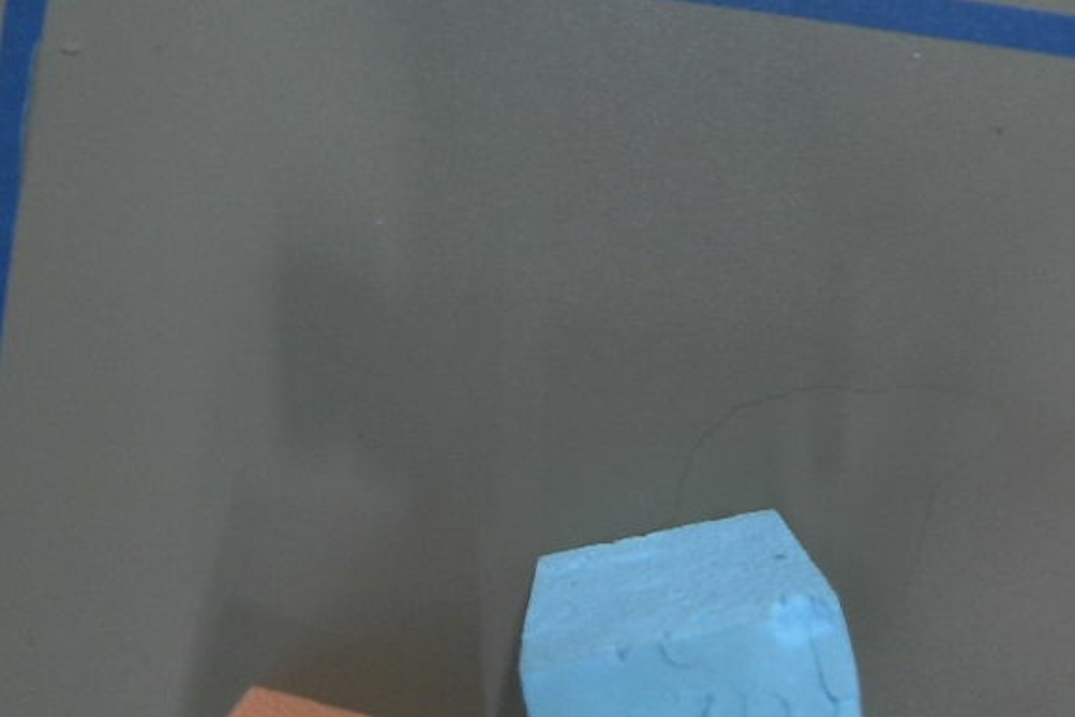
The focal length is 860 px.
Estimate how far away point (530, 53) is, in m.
0.209
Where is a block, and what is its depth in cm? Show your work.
Position in the image: (702, 624)
Opposite edges: (527, 621), (844, 621)
Apparent span = 844 - 527 = 317 px
Physical span ~ 6.2 cm
Depth = focal length * physical span / apparent span = 860 * 6.2 / 317 = 16.8 cm
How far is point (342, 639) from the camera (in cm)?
21.3
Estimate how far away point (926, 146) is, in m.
0.211
